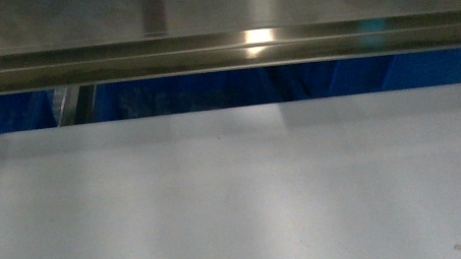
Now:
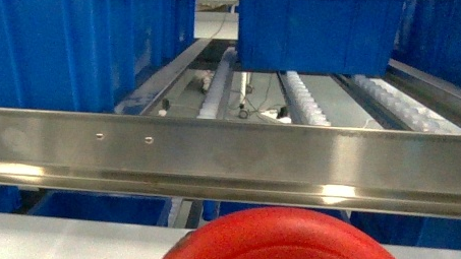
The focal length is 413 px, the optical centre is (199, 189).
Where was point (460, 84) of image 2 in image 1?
out of view
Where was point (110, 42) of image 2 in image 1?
out of view
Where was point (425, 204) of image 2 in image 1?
[331, 42]
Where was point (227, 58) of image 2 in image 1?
out of view
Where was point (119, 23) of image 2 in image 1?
out of view
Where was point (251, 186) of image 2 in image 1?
[65, 60]
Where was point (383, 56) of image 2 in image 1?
out of view
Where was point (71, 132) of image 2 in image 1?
out of view
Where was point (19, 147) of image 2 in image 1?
out of view
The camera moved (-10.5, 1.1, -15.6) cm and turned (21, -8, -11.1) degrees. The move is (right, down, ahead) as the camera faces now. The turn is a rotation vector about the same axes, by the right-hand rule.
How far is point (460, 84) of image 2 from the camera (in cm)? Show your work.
In image 1: out of view, so can't triangulate
Depth ≈ 73.9 cm
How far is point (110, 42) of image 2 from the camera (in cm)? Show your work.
In image 1: out of view, so can't triangulate
Depth ≈ 45.4 cm
